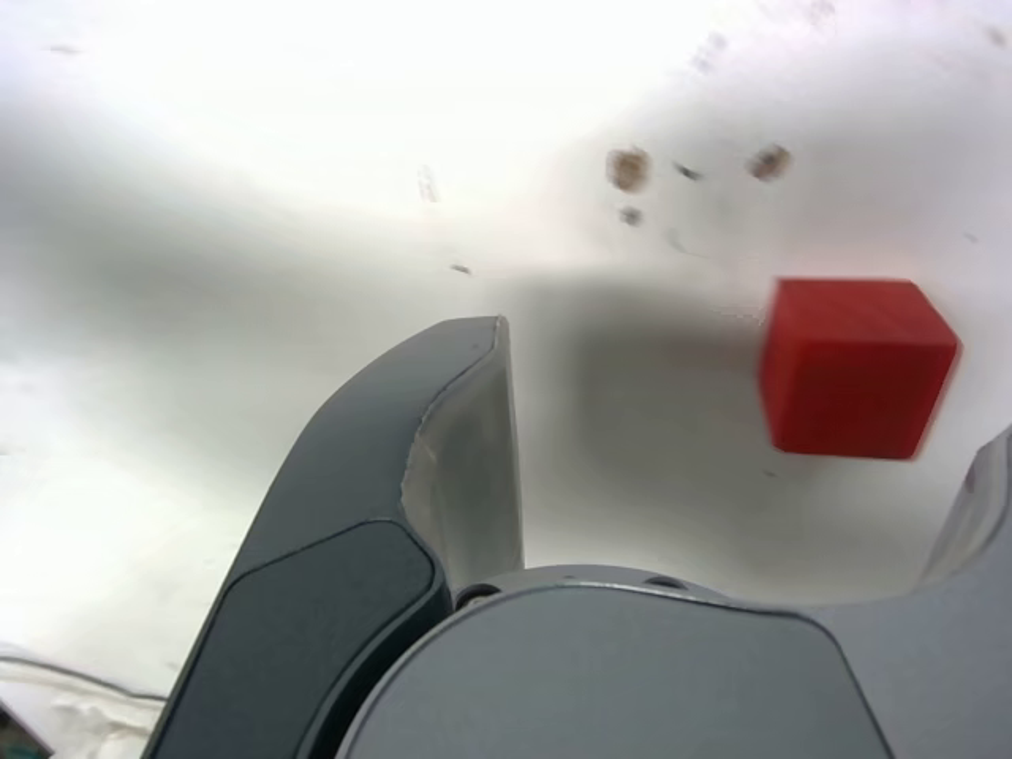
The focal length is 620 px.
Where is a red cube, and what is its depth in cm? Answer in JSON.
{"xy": [859, 354], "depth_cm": 16.5}
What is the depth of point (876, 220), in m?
0.18
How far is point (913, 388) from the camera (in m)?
0.17
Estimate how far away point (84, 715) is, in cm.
50.9
